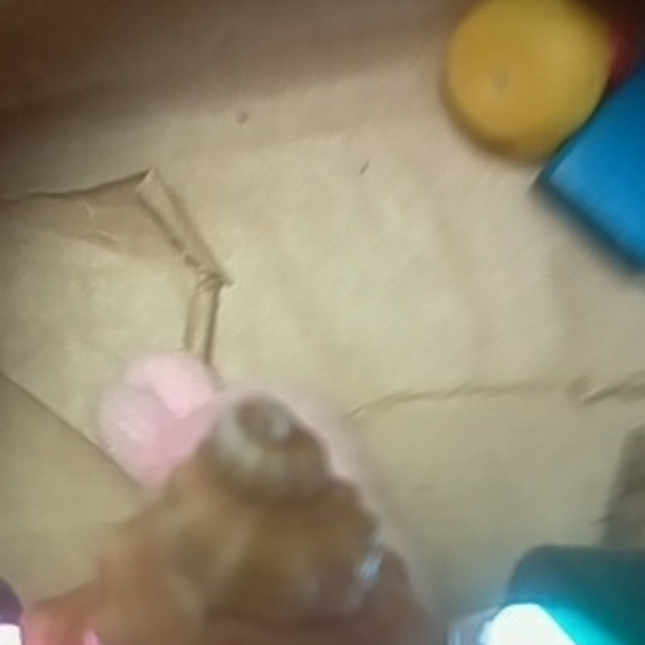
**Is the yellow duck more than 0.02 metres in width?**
Yes.

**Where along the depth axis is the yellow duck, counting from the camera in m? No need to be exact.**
The depth at the yellow duck is 0.16 metres.

